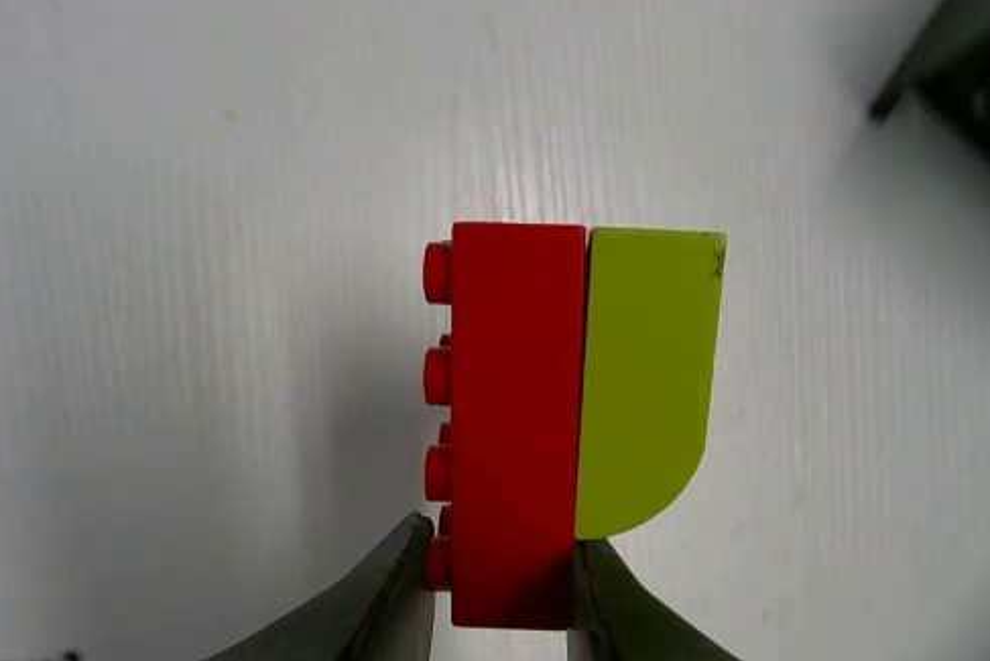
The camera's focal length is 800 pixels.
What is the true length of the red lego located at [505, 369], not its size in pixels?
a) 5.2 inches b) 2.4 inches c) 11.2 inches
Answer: b)
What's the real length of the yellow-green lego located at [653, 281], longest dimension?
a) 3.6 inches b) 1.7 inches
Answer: b)
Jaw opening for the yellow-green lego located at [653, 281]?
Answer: 0.7 inches
